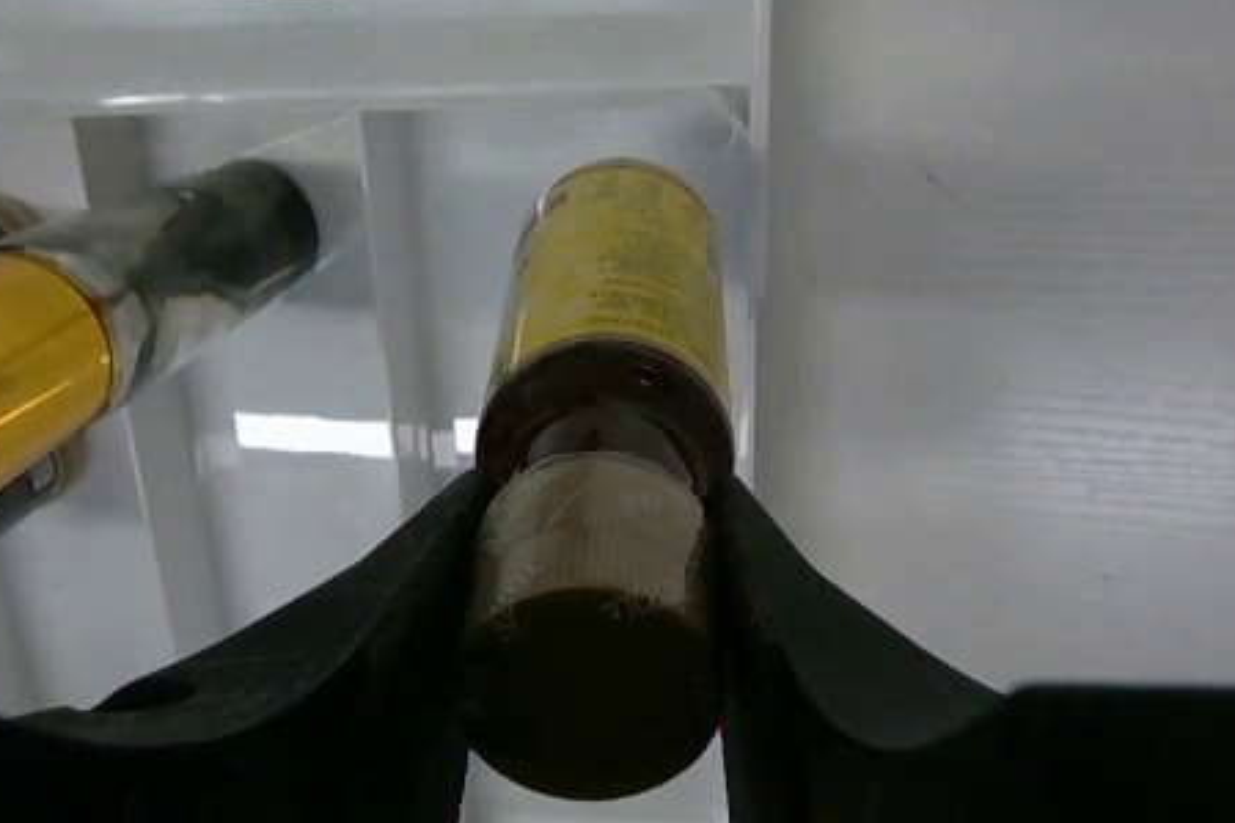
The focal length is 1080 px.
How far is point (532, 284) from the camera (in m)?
0.177
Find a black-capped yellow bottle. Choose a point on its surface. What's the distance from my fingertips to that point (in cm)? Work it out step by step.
Where the fingertips would meet: pixel (600, 494), depth ≈ 14.9 cm
Black-capped yellow bottle: pixel (592, 678), depth ≈ 10.7 cm
Forward = object depth - fingertip depth = 10.7 - 14.9 = -4.2 cm
Right of the fingertips ≈ 0.1 cm
Down from the fingertips ≈ 1.3 cm
Total distance = √(forward² + right² + down²) = √((-4.2)² + 0.1² + 1.3²) = 4.4 cm
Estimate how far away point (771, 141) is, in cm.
30.4
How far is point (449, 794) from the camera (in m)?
0.119
